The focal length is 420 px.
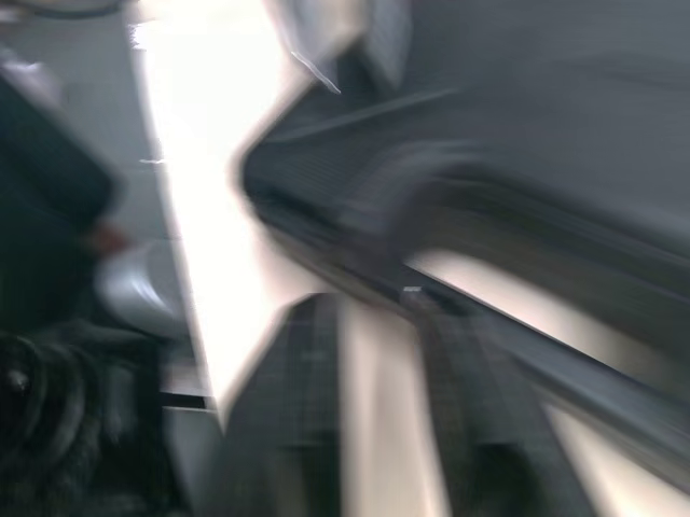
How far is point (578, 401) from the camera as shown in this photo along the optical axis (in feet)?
0.33

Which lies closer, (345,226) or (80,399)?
(345,226)

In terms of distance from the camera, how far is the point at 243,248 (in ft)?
0.65

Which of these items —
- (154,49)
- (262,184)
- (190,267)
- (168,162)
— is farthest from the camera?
(154,49)

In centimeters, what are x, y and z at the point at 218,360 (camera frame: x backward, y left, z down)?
(-17.1, 5.1, 4.0)

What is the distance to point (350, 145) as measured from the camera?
13.9 centimetres

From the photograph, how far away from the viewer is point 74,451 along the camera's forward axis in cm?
24.7

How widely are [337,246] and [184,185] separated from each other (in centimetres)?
13.6

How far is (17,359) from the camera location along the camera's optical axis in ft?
0.79

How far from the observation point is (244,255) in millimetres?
195

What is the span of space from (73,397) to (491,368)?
27.7cm

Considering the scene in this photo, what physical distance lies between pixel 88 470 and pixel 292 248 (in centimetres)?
20.4

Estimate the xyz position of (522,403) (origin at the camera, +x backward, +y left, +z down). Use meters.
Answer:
(-0.061, -0.026, 0.021)

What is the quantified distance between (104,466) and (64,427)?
3.4cm

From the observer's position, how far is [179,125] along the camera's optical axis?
10.19 inches

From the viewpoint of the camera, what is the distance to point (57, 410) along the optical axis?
0.25 metres

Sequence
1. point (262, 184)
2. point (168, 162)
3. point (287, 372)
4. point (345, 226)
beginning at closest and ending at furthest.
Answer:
point (287, 372) < point (345, 226) < point (262, 184) < point (168, 162)

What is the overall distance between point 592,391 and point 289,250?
12.3 centimetres

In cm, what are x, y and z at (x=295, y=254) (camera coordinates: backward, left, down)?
(-17.4, 2.0, -0.3)

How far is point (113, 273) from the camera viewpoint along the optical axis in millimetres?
386

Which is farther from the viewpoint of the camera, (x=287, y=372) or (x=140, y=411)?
(x=140, y=411)

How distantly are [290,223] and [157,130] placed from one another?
0.531 feet
